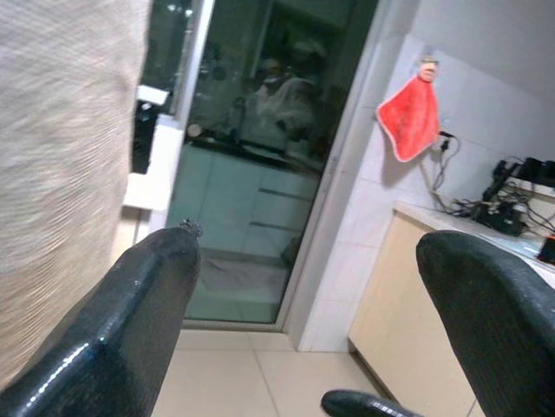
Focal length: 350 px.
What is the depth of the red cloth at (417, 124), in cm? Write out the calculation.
True size ~ 20.1 cm
Opposite edges: (395, 95), (432, 143)
Size in pixels = sqrt((432 - 395)**2 + (143 - 95)**2) = 61 px
Distance = focal length * true size / size in pixels = 350 * 20.1 / 61 = 115.3 cm
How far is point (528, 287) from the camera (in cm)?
6.6
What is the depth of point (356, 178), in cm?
119.1
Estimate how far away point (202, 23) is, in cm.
94.6
